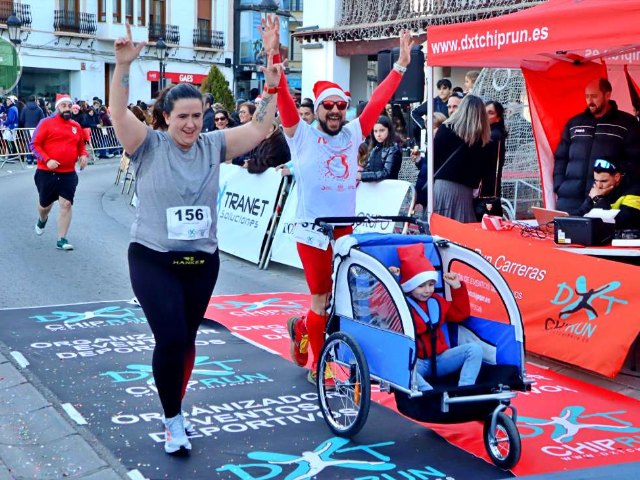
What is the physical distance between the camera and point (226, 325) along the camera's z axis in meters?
7.71

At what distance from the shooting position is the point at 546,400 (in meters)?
5.77

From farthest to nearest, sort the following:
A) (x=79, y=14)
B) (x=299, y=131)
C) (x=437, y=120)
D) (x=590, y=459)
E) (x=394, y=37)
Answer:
1. (x=79, y=14)
2. (x=394, y=37)
3. (x=437, y=120)
4. (x=299, y=131)
5. (x=590, y=459)

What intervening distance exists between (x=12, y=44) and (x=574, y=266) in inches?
1226

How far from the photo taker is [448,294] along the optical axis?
5188mm

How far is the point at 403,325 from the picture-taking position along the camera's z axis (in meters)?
4.61

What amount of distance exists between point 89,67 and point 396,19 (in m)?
30.7

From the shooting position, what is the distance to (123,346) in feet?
22.5

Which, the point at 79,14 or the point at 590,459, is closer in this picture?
the point at 590,459

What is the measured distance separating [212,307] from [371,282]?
363 cm

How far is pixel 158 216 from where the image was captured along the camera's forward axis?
4.55 meters

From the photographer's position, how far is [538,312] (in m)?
6.70

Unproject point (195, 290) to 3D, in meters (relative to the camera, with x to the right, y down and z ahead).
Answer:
(-0.65, 0.27, 4.68)

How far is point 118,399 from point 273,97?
84.0 inches

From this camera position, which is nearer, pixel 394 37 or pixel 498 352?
pixel 498 352

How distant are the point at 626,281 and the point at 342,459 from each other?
2.50 metres

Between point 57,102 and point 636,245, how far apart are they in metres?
8.36

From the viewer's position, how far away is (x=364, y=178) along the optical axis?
959 cm

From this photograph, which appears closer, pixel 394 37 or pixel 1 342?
pixel 1 342

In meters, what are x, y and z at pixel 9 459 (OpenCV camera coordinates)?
(-1.59, 1.12, 4.58)

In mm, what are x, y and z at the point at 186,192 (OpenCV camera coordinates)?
(-683, -240, 4589)

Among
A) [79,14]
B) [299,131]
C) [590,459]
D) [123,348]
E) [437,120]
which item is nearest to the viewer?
[590,459]

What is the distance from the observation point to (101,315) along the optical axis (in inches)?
312
